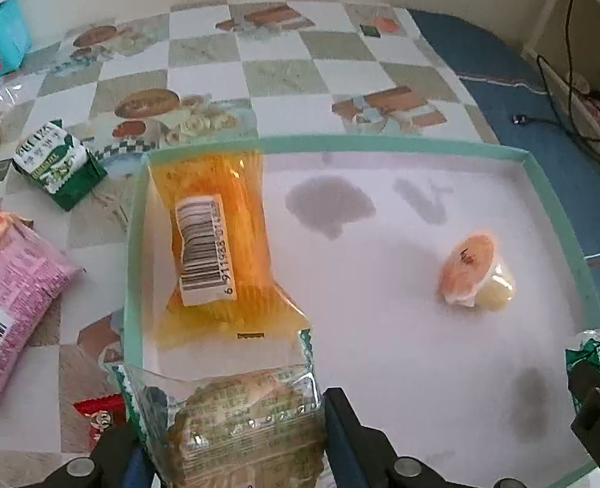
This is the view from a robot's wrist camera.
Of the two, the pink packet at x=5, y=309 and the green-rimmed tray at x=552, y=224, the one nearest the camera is the pink packet.
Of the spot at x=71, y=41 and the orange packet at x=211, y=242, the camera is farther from the spot at x=71, y=41.
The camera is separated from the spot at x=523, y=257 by 0.240m.
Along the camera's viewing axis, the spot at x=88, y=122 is 0.260m out.
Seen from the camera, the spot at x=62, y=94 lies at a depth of 0.279m.
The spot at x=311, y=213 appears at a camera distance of 0.231m.
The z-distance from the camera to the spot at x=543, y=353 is 0.204m.
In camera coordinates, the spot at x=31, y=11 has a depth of 0.304m.
